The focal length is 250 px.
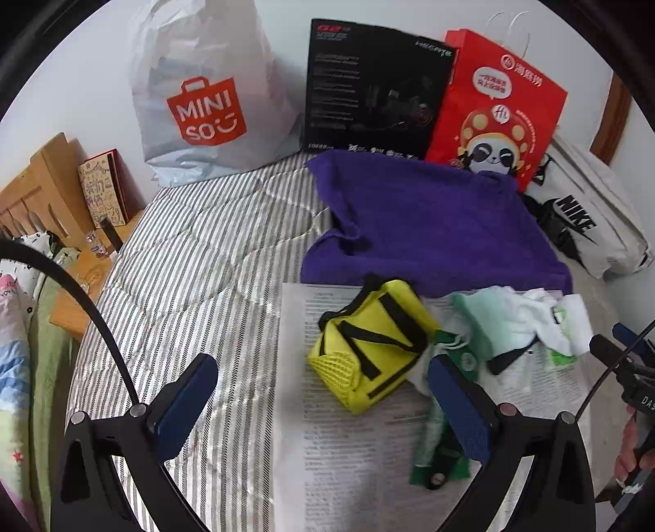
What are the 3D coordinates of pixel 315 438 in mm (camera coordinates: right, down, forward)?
(-6, 109, 153)

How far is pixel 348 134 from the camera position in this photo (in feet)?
1.125

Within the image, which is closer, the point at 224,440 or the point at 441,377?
the point at 441,377

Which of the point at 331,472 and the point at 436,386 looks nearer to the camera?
the point at 436,386

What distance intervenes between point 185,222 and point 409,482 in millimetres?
353

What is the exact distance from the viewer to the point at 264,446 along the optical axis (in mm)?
148

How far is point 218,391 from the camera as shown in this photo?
169 millimetres

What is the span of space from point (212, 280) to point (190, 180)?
0.195 meters

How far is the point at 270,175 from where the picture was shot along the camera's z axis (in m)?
0.335

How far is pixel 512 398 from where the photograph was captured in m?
0.169

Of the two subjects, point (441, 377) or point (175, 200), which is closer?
point (441, 377)

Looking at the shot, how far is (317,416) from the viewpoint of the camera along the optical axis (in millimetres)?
163

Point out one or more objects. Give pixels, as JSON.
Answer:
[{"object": "yellow mesh pouch", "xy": [371, 344]}]

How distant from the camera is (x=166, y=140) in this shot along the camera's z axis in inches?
9.81

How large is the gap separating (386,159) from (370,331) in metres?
0.256

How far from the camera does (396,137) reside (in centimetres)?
34.0

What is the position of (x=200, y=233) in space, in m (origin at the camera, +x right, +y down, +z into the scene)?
(-0.143, -0.059, 0.263)

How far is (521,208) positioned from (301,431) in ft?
1.426
